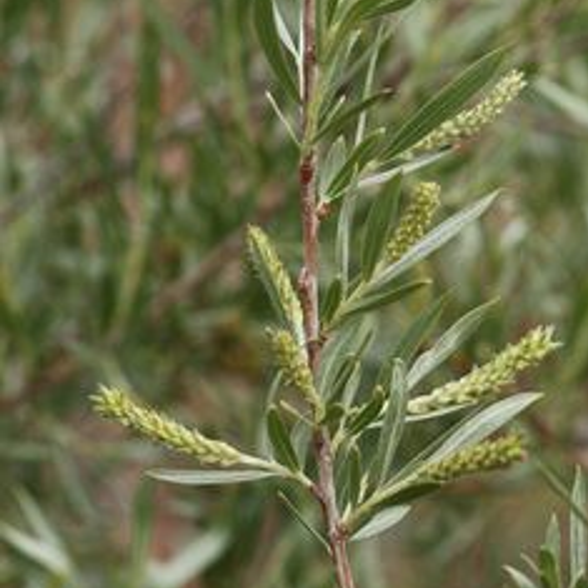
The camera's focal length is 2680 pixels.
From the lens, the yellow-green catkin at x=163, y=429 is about 531mm away.
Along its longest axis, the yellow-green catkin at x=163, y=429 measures 33mm.
